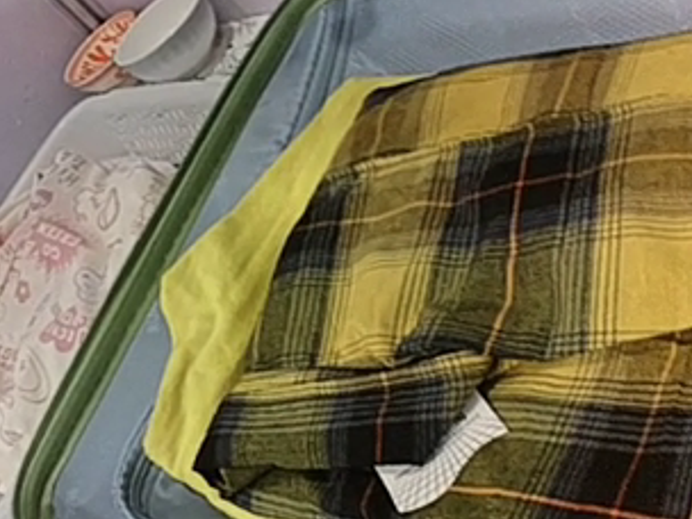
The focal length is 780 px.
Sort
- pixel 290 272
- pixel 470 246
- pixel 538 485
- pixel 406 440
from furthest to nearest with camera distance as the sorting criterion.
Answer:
pixel 290 272 > pixel 470 246 > pixel 406 440 > pixel 538 485

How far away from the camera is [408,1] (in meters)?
0.467

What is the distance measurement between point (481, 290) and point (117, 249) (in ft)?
0.924

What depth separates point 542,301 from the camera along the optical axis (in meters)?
0.281

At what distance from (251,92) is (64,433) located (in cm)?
23.8

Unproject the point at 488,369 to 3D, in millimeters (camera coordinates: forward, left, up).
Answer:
(288, -54, -41)

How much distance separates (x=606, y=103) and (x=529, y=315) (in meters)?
0.099

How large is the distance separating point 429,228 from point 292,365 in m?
0.083

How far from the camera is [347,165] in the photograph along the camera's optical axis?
1.268 feet

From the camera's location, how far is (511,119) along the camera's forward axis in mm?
346

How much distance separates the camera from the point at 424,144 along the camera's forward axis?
37.2cm

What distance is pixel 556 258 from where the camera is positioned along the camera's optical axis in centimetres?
28.1

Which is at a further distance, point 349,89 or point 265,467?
point 349,89

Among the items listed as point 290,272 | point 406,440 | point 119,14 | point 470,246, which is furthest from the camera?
point 119,14

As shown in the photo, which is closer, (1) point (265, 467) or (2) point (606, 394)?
(2) point (606, 394)

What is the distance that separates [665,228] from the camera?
258 mm

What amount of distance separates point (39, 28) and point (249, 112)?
537mm

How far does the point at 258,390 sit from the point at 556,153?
0.161m

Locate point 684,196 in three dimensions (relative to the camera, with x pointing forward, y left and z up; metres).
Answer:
(0.260, -0.121, 0.022)

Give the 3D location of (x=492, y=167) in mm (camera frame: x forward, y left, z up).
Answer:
(330, -63, 39)

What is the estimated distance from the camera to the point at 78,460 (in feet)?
1.263

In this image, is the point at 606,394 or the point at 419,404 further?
the point at 419,404

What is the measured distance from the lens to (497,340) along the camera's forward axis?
277mm
